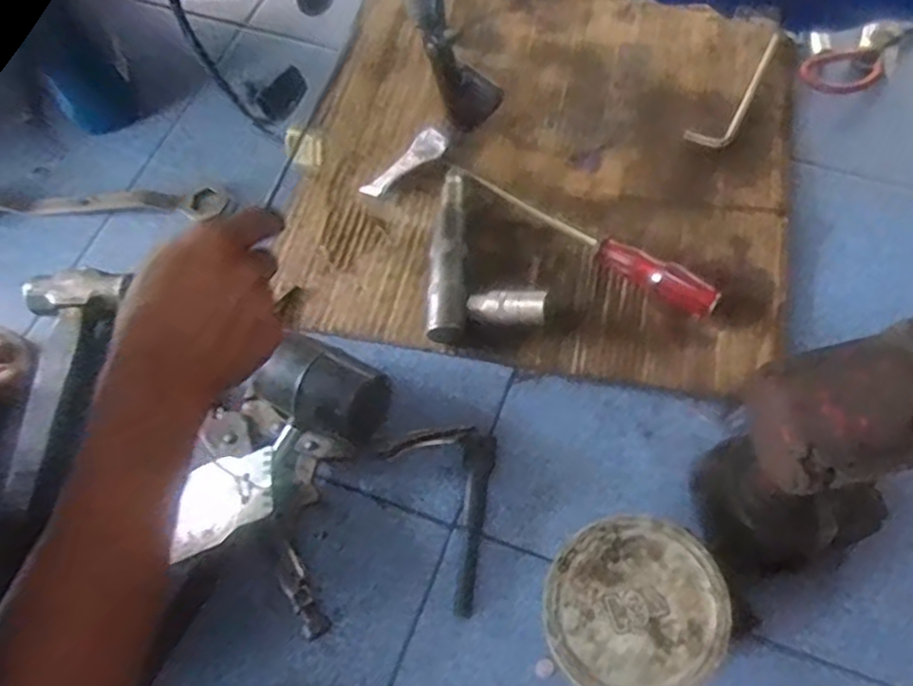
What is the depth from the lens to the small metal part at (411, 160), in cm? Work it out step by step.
Edges: (372, 197), (442, 133)
Actual size parallel to the image plane: about 8.5 cm
Apparent size = sqrt((442 - 372)^2 + (197 - 133)^2) = 95 px
Focal length: about 730 px
Depth = focal length * actual size / apparent size = 730 * 8.5 / 95 = 65.3 cm
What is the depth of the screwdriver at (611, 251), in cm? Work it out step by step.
Edges: (452, 166), (710, 312)
Actual size parallel to the image plane: about 24.4 cm
Apparent size = sqrt((710 - 452)^2 + (312 - 166)^2) = 296 px
Depth = focal length * actual size / apparent size = 730 * 24.4 / 296 = 60.2 cm
